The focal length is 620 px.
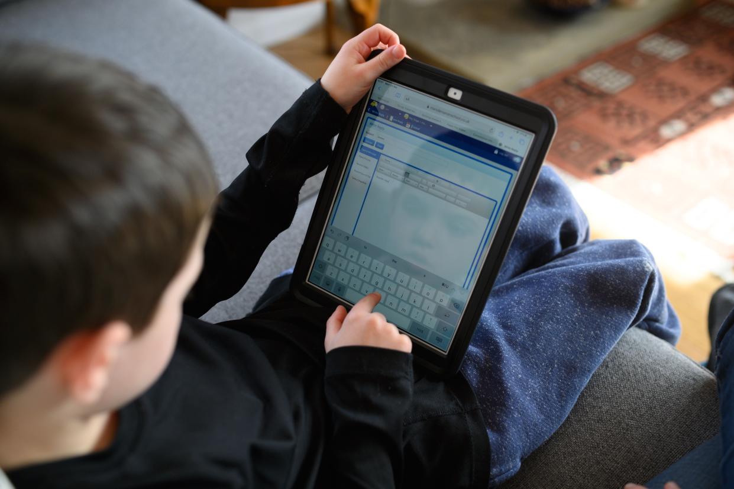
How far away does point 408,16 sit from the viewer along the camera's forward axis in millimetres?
2055

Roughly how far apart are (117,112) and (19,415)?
219 millimetres

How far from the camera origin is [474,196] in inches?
23.6

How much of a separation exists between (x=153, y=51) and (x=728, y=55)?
6.16 ft

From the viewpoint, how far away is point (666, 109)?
71.9 inches

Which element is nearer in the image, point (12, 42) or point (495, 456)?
point (12, 42)

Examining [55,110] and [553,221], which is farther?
[553,221]

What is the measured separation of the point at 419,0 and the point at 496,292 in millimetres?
1607

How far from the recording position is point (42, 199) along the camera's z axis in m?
0.33

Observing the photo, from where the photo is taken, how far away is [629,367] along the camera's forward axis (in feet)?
2.42

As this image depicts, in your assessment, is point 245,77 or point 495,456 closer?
point 495,456

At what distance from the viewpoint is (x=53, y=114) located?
355 millimetres

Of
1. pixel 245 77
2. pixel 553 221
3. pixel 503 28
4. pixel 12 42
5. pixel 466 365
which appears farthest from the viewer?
pixel 503 28

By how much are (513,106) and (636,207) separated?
1097 mm

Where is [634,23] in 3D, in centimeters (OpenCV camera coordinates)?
(93, -76, 215)

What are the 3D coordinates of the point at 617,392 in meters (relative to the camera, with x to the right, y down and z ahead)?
(0.29, 0.17, 0.71)

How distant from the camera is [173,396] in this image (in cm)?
55

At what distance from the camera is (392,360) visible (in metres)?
0.59

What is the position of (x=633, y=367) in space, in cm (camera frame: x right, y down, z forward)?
(32, 15, 74)

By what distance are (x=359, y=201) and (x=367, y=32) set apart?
0.18 metres

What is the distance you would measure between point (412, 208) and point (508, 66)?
4.54ft

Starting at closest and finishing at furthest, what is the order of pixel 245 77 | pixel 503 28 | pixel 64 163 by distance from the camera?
pixel 64 163
pixel 245 77
pixel 503 28

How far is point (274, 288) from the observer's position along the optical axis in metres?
0.81
